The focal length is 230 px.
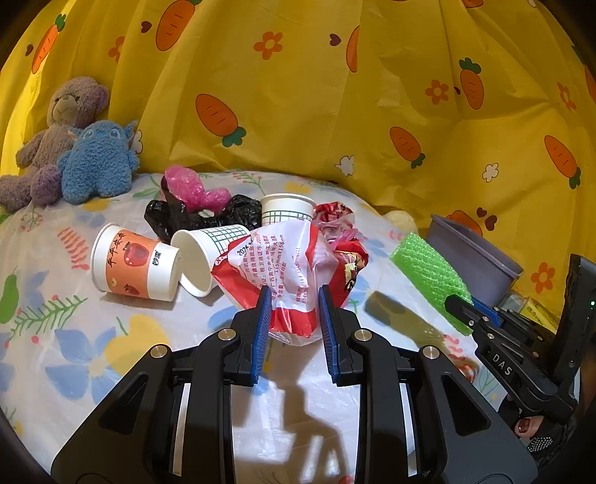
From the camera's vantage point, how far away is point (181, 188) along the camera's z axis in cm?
28.3

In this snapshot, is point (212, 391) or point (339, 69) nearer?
point (212, 391)

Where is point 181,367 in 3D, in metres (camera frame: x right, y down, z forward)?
(-0.040, 0.046, 0.063)

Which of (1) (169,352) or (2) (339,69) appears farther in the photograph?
(2) (339,69)

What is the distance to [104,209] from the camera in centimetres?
29.2

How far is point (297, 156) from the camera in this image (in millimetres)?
540

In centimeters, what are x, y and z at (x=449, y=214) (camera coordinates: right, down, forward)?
(50.2, -7.4, 61.3)

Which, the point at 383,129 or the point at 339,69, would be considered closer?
the point at 339,69

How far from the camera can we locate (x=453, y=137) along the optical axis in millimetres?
577

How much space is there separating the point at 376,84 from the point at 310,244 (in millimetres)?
625

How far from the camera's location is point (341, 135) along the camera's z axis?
489mm

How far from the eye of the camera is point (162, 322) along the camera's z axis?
169mm

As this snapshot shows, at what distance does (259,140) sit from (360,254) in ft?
1.535

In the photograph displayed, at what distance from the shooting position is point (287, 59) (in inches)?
15.71

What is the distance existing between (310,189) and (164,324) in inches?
17.15

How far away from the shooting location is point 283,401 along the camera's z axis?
138 mm

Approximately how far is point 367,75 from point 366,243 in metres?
0.466
